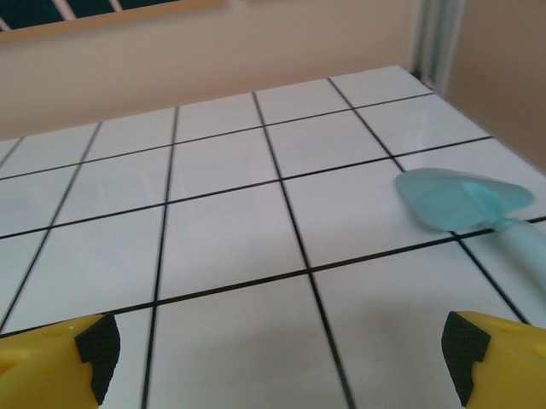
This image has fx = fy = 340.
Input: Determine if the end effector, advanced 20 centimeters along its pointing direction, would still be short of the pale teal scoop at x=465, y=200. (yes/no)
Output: No
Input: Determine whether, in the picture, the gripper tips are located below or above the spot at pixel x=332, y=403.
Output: In the picture, the gripper tips are above the spot at pixel x=332, y=403.
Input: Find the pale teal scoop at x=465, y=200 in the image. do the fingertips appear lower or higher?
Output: In the image, the fingertips appear lower than the pale teal scoop at x=465, y=200.
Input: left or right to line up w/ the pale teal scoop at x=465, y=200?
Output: Going by the photo, right.
